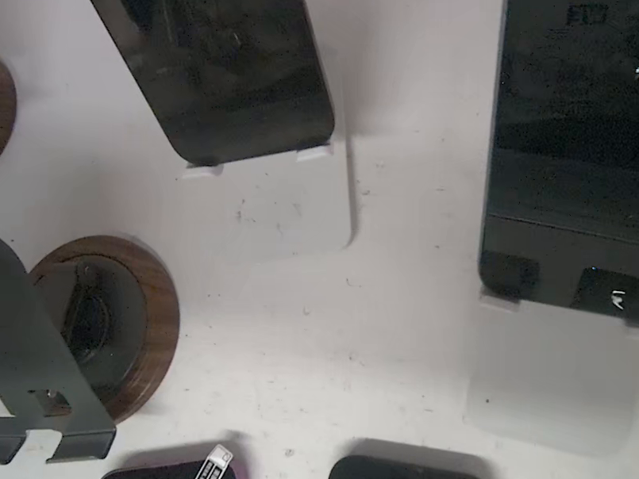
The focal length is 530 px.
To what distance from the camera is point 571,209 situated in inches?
6.11

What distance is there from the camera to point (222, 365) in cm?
26.5

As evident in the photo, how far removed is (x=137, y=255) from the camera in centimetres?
29.2

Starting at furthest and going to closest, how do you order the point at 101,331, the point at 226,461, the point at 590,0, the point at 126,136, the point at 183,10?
the point at 126,136 → the point at 101,331 → the point at 226,461 → the point at 183,10 → the point at 590,0

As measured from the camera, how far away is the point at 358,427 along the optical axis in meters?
0.24

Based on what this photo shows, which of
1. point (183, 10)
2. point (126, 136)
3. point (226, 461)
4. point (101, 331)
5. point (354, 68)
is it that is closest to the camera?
point (183, 10)

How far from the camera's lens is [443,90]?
279mm

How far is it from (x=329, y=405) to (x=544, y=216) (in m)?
0.13

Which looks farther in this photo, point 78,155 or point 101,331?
point 78,155

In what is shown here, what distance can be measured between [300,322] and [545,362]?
0.12 meters

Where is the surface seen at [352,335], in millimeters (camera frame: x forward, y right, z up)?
(251, 17, -43)

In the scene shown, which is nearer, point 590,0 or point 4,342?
point 590,0

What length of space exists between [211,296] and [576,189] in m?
0.19

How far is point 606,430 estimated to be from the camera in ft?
0.66

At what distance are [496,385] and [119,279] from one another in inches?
7.49

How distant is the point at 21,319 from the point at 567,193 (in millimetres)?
198

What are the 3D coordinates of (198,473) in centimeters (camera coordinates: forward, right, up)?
(24.0, -5.3, -9.9)

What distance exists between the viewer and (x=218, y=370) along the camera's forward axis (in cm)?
26.5

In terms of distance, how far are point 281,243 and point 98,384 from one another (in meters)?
0.11

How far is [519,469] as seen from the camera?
0.21m

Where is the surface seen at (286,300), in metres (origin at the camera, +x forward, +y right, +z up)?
(0.266, -0.014, -0.029)

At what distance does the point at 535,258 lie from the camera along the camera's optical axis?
172 mm

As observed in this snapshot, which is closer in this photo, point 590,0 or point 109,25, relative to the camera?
point 590,0
